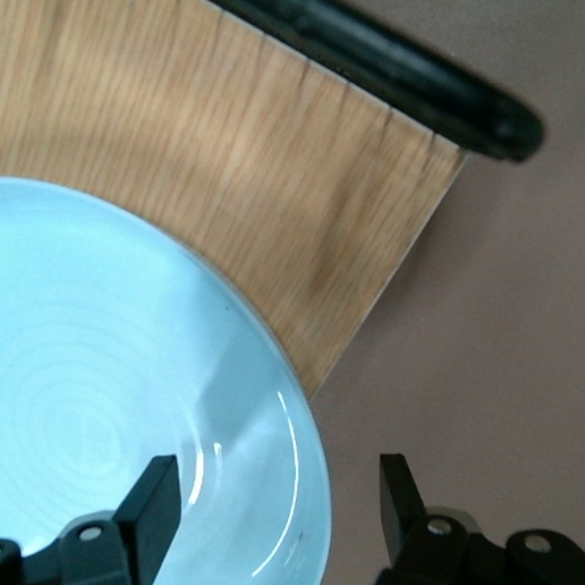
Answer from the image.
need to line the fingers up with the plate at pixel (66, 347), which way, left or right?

left

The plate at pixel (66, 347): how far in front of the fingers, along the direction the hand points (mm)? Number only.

9

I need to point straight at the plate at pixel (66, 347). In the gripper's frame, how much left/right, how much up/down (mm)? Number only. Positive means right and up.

-70, 40

